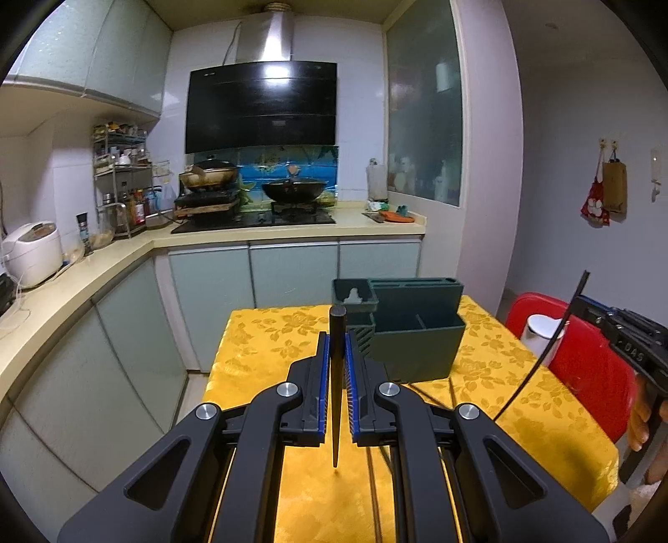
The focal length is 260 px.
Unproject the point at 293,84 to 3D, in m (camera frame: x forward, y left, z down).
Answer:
(1.091, 0.213, -1.041)

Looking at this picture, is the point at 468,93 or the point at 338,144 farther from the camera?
the point at 338,144

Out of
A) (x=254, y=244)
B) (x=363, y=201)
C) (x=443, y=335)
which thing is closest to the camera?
(x=443, y=335)

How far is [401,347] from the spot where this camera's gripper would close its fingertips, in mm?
260

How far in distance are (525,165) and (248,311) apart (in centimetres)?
240.6

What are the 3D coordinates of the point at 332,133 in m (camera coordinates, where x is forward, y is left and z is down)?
(1.251, 0.004, -0.788)

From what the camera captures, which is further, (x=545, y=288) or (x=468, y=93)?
(x=545, y=288)

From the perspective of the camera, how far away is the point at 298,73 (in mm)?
1068

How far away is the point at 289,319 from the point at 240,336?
4.69 inches

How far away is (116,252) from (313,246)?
0.811 metres

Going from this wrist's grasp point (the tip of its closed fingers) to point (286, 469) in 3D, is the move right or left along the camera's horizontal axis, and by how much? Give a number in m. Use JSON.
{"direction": "left", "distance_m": 0.058}

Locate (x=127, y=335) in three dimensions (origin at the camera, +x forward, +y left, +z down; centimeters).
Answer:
(66.7, 71.3, 20.0)

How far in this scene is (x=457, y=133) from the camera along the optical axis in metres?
0.756

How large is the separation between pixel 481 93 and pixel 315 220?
88.2cm

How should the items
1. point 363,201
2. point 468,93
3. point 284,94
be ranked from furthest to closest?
point 363,201, point 284,94, point 468,93

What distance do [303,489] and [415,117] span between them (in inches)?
54.72

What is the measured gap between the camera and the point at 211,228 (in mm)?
984

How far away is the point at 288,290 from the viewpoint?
3.550 feet

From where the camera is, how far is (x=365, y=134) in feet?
4.574

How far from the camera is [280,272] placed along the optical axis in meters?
1.044

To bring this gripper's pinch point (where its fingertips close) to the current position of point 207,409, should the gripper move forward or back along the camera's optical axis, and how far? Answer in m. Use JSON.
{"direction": "back", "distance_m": 0.071}

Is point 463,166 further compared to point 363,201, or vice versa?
point 363,201

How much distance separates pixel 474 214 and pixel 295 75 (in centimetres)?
115.5

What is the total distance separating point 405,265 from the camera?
114.4 centimetres

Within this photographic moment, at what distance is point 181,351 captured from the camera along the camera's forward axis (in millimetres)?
1110

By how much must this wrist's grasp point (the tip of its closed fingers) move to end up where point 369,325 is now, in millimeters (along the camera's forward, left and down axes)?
(213, -49, 30)

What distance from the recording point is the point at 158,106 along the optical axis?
102.2cm
